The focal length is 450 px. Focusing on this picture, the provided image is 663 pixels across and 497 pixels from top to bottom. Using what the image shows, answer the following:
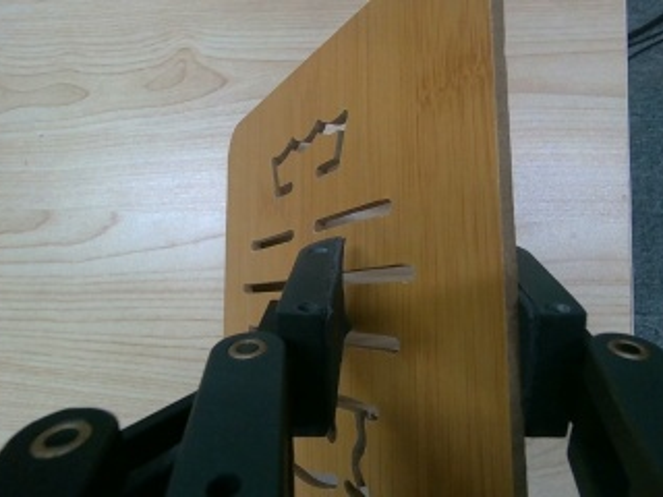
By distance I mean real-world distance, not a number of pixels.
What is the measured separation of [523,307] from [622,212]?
12.6 cm

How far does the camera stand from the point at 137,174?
20.8cm

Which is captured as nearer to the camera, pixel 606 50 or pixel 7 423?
pixel 606 50

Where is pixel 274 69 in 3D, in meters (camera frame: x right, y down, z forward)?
(-0.024, -0.078, 0.200)

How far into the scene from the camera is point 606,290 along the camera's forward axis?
161 mm

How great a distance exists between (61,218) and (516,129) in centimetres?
20.2

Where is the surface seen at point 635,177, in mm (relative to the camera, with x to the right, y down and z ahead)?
(543, -128, 754)

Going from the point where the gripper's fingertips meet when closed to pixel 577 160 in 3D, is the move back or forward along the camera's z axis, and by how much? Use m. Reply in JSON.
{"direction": "forward", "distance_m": 0.057}

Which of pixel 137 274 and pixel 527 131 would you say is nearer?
pixel 527 131

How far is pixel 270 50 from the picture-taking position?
201 mm

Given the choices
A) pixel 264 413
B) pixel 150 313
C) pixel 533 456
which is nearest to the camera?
pixel 264 413

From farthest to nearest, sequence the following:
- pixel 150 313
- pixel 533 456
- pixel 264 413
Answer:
pixel 150 313 > pixel 533 456 > pixel 264 413

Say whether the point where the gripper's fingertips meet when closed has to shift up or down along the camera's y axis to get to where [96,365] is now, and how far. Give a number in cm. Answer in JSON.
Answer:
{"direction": "down", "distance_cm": 4.3}

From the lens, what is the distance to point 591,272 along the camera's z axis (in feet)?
0.534

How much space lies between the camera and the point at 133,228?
205 millimetres

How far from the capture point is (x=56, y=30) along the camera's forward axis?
0.740ft

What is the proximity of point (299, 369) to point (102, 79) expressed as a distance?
0.653 ft

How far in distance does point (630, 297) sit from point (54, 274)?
24.0cm

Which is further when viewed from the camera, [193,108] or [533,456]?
[193,108]

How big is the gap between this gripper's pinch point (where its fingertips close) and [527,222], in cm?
8.4

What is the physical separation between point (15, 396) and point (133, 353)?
0.057 metres

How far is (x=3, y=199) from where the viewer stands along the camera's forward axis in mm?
221

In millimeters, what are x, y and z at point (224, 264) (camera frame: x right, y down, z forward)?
(-44, 7, 194)

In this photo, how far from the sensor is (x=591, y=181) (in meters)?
0.166

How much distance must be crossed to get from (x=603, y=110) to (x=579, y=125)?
0.037ft

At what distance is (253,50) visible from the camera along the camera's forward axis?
0.203 meters

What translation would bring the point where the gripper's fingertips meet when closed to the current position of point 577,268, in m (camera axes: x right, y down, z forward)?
(0.074, 0.001, 0.053)
